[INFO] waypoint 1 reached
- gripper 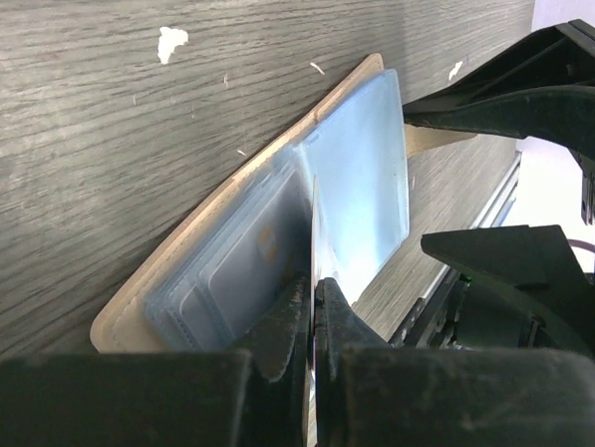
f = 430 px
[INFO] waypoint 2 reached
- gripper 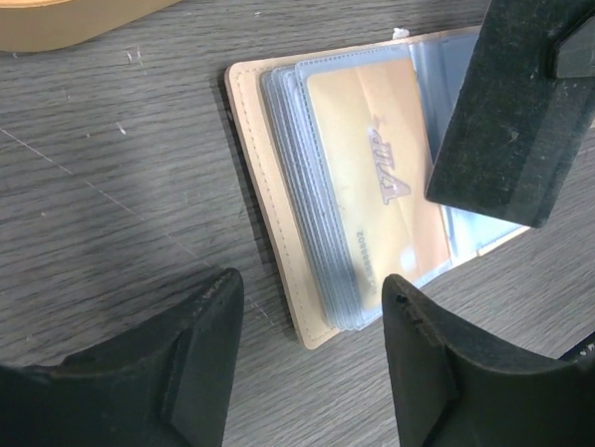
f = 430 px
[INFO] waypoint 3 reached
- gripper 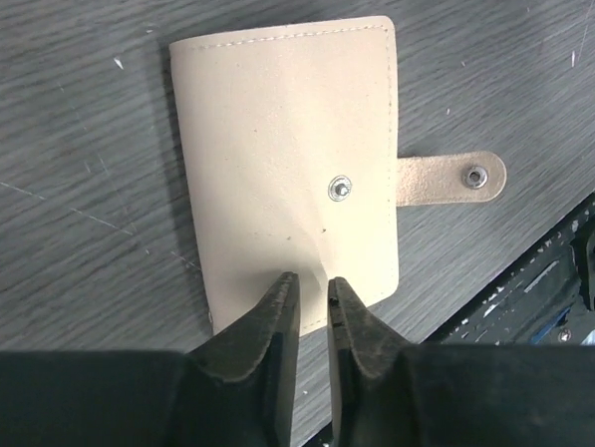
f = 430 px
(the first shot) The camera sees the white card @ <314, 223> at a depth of 14.8 cm.
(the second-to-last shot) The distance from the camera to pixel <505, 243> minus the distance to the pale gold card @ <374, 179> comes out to 6.0 cm.
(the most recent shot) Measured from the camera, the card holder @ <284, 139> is 13.4 cm away.
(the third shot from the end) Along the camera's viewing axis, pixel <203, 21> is 11.2 cm out.
